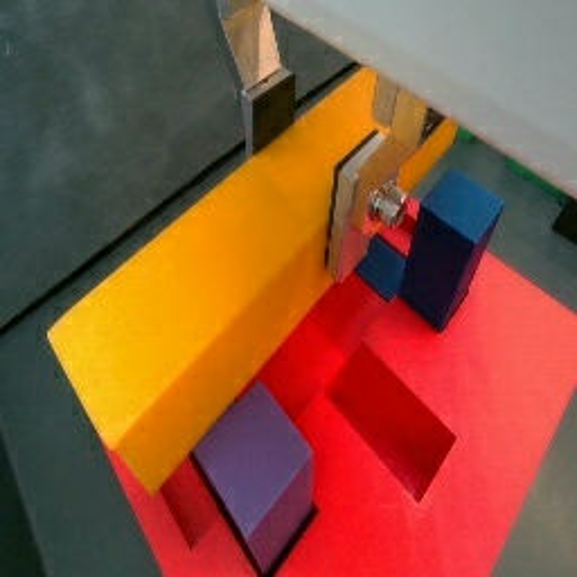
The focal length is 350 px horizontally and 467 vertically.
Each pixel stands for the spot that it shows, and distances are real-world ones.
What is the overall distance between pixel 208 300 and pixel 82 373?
0.04 m

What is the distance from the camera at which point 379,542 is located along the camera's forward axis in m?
0.15

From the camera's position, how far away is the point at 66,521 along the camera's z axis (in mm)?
215

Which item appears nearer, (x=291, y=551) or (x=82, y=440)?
(x=291, y=551)

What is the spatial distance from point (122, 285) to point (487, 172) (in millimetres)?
359

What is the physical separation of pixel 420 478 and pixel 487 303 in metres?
0.09

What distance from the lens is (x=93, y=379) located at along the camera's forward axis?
3.68 inches

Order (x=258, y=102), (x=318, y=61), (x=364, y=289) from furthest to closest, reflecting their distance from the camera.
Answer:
1. (x=318, y=61)
2. (x=364, y=289)
3. (x=258, y=102)

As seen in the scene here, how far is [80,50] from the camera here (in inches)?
12.16

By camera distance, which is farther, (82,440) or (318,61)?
(318,61)

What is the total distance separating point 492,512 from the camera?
15.7 centimetres

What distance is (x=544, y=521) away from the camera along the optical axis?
0.20 meters

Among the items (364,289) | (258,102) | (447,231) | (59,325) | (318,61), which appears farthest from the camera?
(318,61)

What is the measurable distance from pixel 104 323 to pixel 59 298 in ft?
0.80

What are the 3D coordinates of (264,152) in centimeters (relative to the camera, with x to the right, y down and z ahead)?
(-0.7, -4.0, 13.6)

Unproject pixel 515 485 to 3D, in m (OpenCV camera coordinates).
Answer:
(0.108, 0.068, 0.162)

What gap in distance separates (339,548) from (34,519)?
19.0cm

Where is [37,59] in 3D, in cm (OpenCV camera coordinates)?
(-20.6, -14.6, 29.4)

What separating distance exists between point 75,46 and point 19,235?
133 mm

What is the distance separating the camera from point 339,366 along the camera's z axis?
0.679 feet

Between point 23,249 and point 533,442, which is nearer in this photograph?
point 533,442

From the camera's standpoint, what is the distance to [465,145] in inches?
14.55

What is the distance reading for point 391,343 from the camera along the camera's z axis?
200 millimetres
